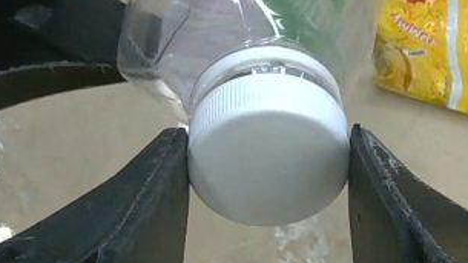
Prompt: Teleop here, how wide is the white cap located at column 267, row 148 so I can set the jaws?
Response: My estimate is 4 centimetres.

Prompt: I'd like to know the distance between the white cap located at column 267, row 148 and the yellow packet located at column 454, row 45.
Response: Around 49 centimetres.

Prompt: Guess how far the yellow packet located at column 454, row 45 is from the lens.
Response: Estimated at 59 centimetres.

